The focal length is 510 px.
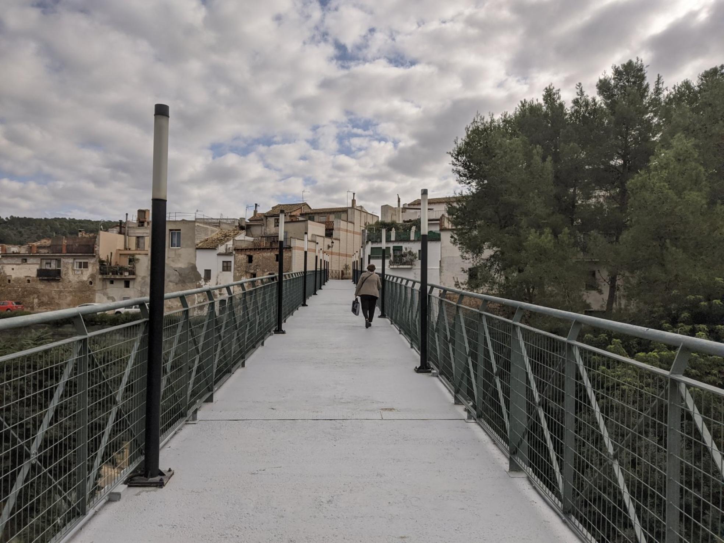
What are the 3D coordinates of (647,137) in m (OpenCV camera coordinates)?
(13.39, -6.28, 23.70)

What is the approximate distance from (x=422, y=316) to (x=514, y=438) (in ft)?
10.4

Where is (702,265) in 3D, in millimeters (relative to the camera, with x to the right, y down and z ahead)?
(12489, -236, 18531)

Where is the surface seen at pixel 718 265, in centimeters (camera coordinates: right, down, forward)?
(1306, -22, 1852)

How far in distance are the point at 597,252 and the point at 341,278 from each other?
3449 cm

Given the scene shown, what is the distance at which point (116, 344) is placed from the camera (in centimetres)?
268

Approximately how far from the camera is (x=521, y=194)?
81.4 feet

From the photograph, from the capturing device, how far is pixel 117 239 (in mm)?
47906

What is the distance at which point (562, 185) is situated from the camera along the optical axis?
2541 cm

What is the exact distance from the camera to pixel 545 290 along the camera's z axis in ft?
73.8

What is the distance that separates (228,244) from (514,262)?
2821cm

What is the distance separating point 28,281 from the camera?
45875mm

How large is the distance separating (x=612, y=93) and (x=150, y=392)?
93.5ft

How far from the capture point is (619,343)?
1243 centimetres

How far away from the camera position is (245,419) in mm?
4098

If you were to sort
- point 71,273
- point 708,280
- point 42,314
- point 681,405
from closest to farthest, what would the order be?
point 681,405, point 42,314, point 708,280, point 71,273

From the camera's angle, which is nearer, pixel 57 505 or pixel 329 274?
pixel 57 505

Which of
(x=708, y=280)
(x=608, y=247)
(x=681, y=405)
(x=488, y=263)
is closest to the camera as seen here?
(x=681, y=405)

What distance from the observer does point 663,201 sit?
18984 mm

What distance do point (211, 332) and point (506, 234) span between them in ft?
72.8

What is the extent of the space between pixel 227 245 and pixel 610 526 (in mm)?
44416

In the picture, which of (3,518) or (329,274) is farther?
(329,274)

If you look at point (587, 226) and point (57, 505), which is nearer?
point (57, 505)
